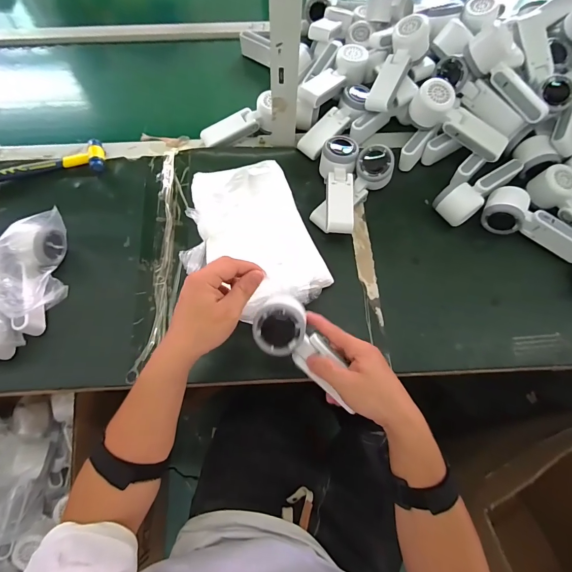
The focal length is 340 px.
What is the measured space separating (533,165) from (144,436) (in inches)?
27.74

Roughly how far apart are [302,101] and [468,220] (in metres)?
0.344

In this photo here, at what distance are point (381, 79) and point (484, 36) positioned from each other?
0.156 metres

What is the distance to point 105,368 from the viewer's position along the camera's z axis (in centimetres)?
52.2

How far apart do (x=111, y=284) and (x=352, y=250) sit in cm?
38.7

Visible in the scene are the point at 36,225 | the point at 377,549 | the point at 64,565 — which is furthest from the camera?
the point at 377,549

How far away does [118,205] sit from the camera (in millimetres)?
580

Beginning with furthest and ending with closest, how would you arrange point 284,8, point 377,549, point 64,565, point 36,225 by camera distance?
point 377,549
point 36,225
point 284,8
point 64,565

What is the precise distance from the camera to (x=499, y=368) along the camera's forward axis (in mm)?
498

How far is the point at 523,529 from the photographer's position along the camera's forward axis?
101.8 cm

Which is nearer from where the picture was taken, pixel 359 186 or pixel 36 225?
pixel 36 225

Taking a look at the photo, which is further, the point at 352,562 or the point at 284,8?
the point at 352,562

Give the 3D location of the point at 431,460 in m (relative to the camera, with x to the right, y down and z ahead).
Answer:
(0.149, 0.178, 0.348)

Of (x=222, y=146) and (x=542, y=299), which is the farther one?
(x=222, y=146)

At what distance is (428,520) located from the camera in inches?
14.15

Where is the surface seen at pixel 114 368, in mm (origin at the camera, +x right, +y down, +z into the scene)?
(-266, 128, 516)

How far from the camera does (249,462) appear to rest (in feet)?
1.811

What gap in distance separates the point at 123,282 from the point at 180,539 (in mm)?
410

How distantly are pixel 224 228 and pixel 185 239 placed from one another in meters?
0.087

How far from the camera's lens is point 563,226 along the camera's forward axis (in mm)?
534

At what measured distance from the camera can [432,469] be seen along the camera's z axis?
34.9cm

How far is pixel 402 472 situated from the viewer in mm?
361

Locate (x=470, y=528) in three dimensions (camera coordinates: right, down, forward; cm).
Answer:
(18.8, 24.7, 34.6)
